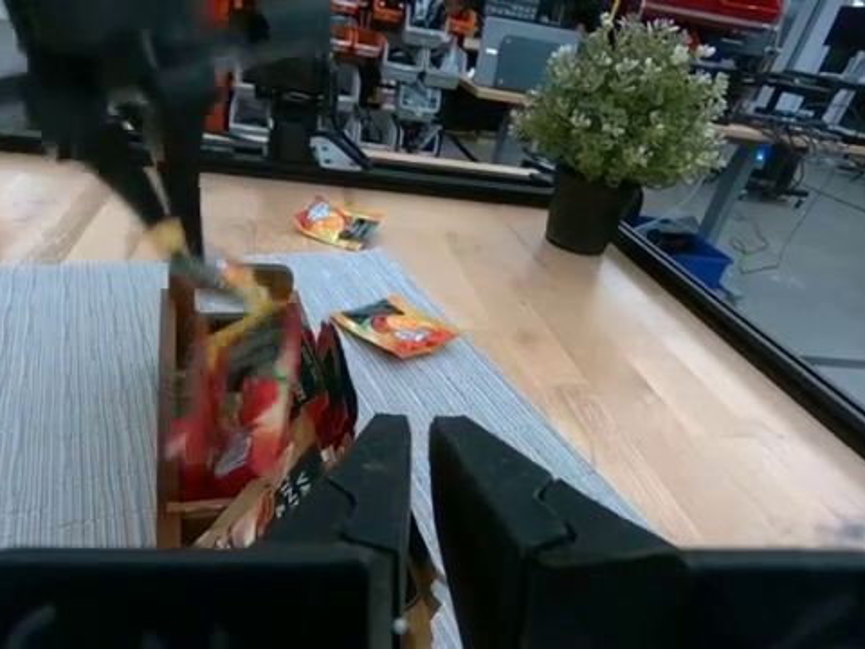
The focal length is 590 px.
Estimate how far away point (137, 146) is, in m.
0.256
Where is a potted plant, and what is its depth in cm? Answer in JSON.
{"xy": [620, 110], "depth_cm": 50.3}
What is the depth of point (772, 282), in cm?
281.1
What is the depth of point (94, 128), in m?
0.221
